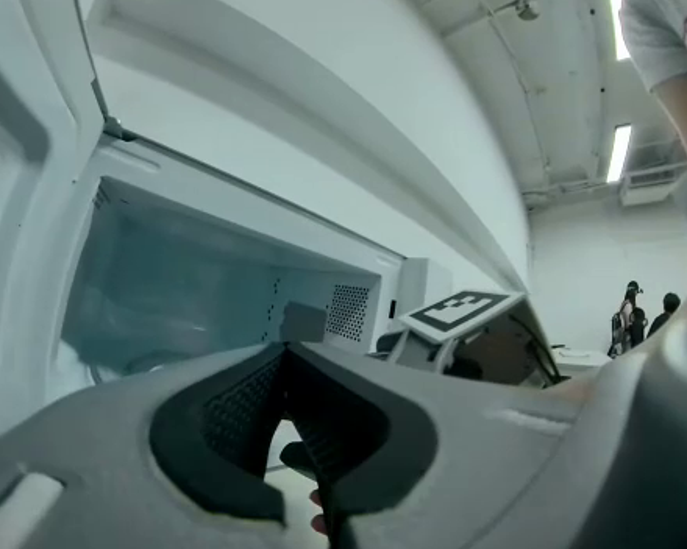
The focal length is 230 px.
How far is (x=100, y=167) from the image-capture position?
8.3cm

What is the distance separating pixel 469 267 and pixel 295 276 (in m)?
1.503

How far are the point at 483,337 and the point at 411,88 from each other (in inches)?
39.58

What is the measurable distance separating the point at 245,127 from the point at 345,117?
1.051ft

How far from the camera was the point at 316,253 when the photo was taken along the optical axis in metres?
0.214

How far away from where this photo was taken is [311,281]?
37.2 centimetres

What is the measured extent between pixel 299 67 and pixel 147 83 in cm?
37.2

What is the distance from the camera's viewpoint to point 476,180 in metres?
1.267

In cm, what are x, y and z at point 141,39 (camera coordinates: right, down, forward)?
(-44.3, -53.5, 24.1)

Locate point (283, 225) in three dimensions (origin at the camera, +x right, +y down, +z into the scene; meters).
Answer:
(-0.048, -0.039, 0.182)

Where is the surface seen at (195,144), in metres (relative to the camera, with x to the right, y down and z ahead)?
(-0.311, -0.277, 0.388)

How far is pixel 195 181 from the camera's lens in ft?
0.419

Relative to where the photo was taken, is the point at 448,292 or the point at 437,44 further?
the point at 437,44

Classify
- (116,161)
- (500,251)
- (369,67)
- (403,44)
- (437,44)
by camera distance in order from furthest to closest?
(500,251), (437,44), (403,44), (369,67), (116,161)

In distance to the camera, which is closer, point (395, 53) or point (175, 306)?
point (175, 306)

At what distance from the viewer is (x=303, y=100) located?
0.561 metres

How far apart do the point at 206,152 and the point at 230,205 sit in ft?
1.313

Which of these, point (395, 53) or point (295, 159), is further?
point (395, 53)

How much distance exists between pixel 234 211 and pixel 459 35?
96.95 inches

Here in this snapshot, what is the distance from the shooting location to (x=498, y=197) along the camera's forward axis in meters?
1.732

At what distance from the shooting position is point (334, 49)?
0.467 meters

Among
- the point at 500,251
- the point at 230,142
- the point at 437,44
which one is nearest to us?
the point at 230,142

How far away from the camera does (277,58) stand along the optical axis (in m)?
0.410
